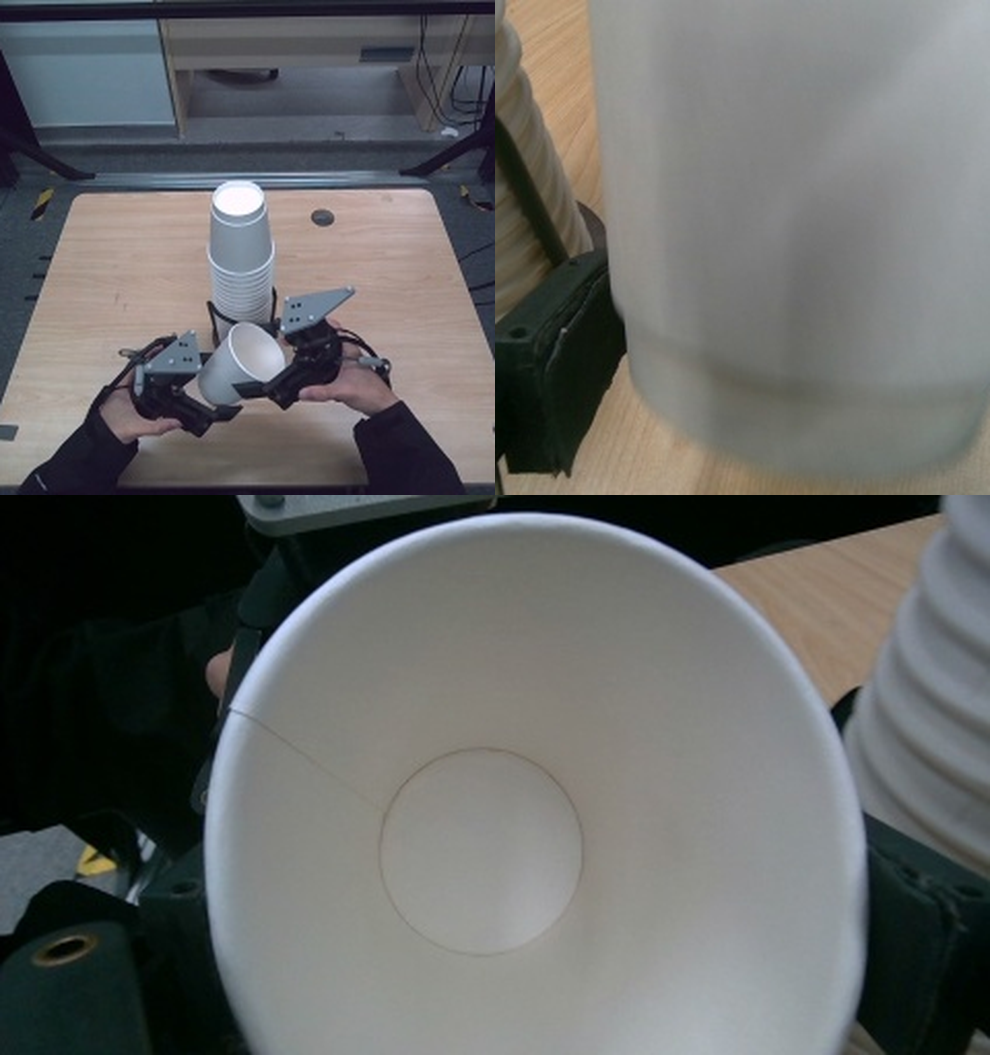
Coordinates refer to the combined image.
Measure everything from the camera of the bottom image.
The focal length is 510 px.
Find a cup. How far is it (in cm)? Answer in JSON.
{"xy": [514, 811], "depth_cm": 12.2}
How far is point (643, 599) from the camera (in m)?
0.074
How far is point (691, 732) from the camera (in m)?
0.084
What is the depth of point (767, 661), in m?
0.072
